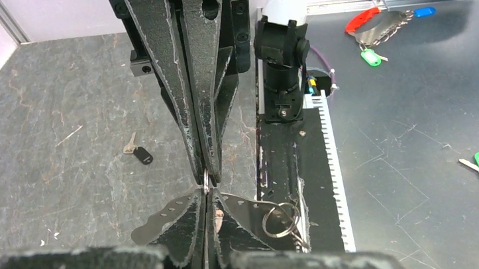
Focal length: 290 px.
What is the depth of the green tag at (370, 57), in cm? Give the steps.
Physical size ≈ 4.6 cm
Edges: (363, 50), (378, 65)
Size in pixels = sqrt((378 - 363)^2 + (65 - 50)^2) = 21 px
Distance from the camera = focal length * physical size / size in pixels = 290 * 4.6 / 21 = 63.5 cm
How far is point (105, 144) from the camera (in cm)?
57.1
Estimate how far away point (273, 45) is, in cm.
46.5
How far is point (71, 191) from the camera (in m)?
0.52
